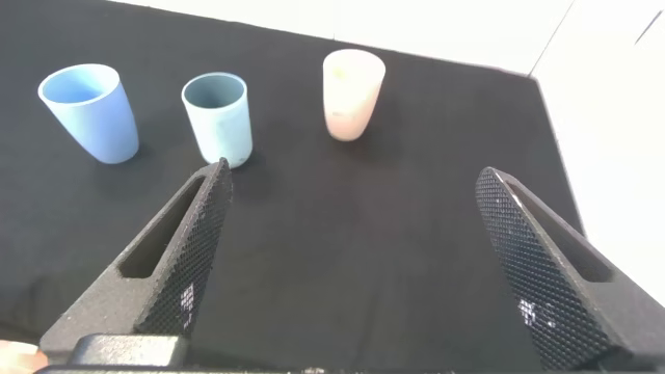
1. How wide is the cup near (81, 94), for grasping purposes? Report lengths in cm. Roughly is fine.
8 centimetres
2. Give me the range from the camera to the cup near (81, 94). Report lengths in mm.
402 millimetres
